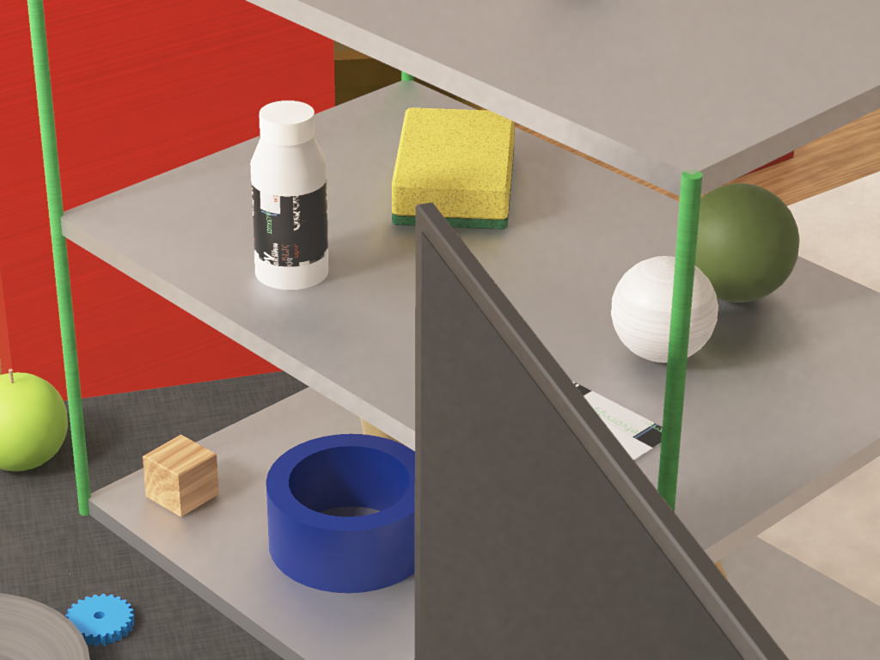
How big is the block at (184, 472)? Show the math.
Actual size ≈ 5.6 cm
Opposite edges: (146, 496), (216, 454)
Apparent size = √((216 - 146)² + (496 - 454)²) = 82 px
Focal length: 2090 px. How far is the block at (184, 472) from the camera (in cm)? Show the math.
Distance = focal length × actual size / apparent size = 2090 × 5.6 / 82 = 142.7 cm
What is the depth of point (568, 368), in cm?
112.4
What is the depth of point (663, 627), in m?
0.715
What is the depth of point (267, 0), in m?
1.031
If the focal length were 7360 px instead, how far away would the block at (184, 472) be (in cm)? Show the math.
Distance = focal length × actual size / apparent size = 7360 × 5.6 / 82 = 502.6 cm
